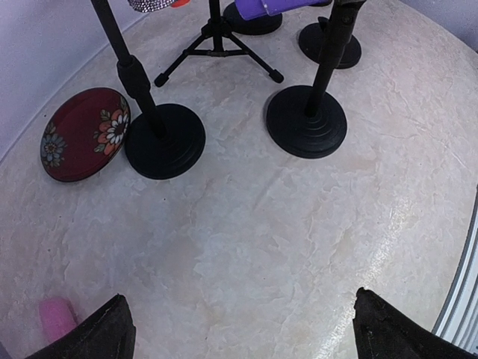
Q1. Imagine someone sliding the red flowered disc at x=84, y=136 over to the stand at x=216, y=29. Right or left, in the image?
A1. right

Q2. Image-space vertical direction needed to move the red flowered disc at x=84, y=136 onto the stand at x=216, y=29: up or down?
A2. up

